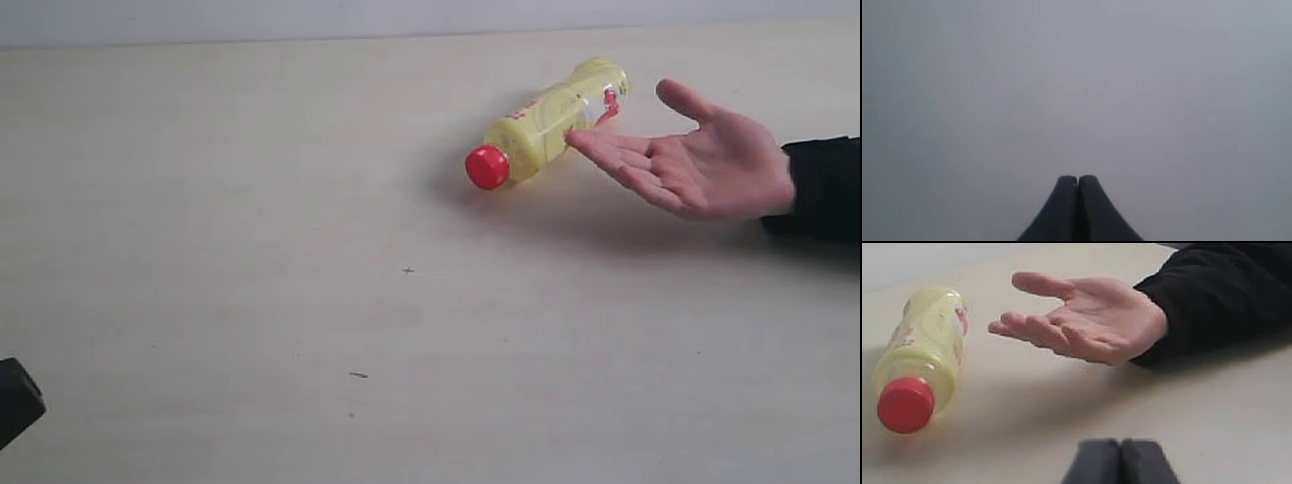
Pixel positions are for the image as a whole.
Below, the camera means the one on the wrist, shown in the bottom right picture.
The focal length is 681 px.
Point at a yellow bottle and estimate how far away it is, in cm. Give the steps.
Pixel: (919, 351)
Edge pixels: (884, 351), (959, 370)
Size in the image = √((959 - 884)² + (370 - 351)²) = 77 px
Physical size ≈ 6.2 cm
Depth = focal length × physical size / size in the image = 681 × 6.2 / 77 = 54.8 cm
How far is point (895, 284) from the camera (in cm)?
84.9
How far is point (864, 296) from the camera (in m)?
0.811
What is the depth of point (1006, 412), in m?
0.585
